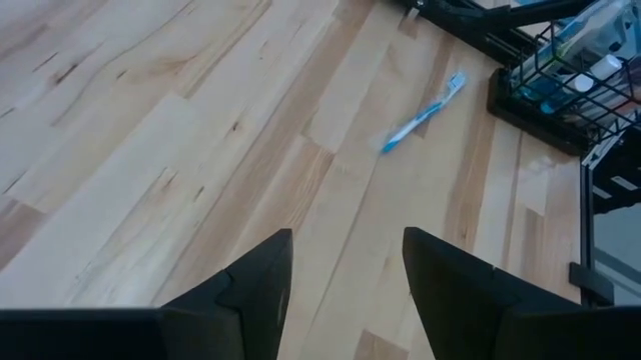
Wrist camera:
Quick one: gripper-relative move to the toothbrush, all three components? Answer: Right by 172 millimeters, up by 37 millimeters and forward by 367 millimeters
